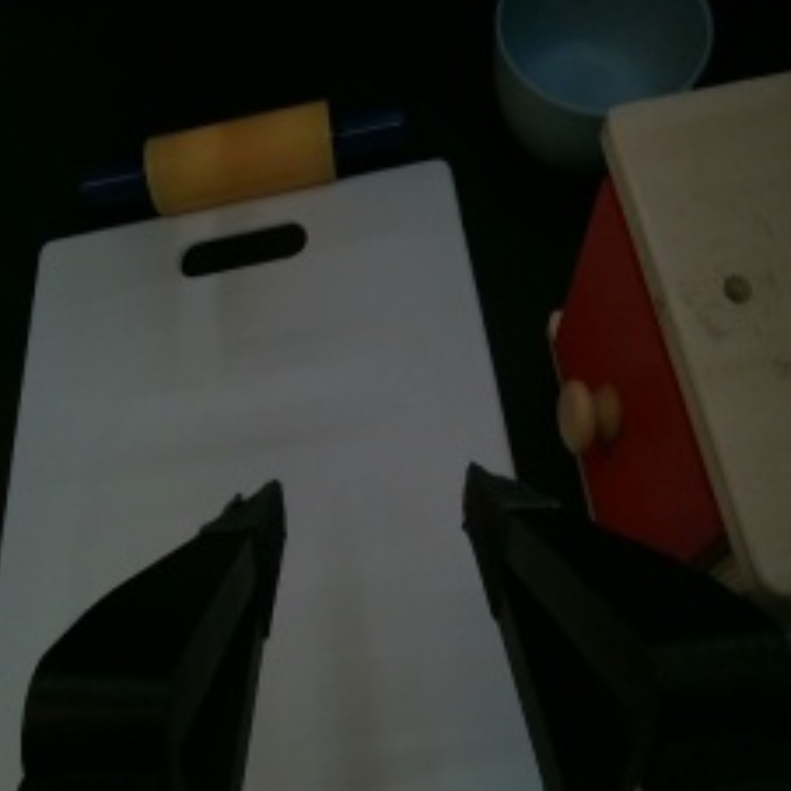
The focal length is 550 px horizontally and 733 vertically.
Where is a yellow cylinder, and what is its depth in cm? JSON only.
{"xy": [285, 148], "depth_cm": 31.9}
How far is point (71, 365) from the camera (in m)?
0.32
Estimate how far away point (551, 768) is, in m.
0.10
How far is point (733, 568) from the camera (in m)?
0.16
